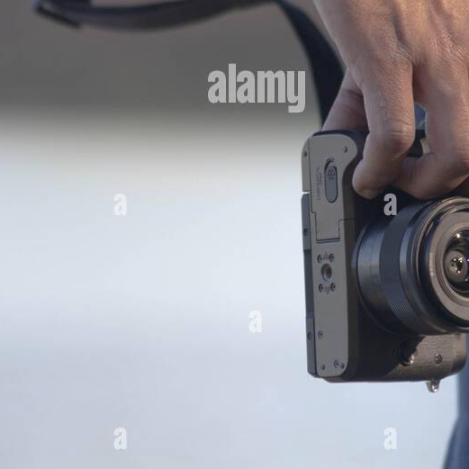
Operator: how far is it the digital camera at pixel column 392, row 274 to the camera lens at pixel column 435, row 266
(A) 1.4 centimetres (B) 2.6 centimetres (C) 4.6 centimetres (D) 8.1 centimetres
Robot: B
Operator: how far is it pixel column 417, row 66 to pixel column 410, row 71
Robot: 0.3 centimetres.
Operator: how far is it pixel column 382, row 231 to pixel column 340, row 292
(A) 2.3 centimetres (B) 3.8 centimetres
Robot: B
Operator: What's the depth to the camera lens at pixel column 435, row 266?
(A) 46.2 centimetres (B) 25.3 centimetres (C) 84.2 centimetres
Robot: C
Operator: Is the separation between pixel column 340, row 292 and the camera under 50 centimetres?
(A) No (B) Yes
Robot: A
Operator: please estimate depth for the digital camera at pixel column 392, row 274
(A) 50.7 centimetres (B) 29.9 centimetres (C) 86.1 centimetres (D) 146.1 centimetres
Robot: C
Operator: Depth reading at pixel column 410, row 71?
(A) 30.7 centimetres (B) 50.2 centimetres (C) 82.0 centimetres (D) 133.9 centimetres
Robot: C
